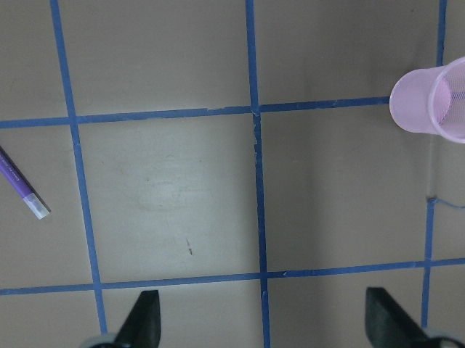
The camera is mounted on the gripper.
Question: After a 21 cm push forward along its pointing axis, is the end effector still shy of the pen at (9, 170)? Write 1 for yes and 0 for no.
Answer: 1

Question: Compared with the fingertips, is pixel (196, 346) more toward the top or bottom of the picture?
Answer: bottom

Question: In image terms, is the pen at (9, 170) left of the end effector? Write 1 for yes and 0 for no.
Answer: 1

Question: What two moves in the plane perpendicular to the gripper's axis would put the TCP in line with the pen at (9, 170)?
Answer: 31.3 cm left; 3.3 cm up

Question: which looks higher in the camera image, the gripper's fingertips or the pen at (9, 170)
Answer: the pen at (9, 170)

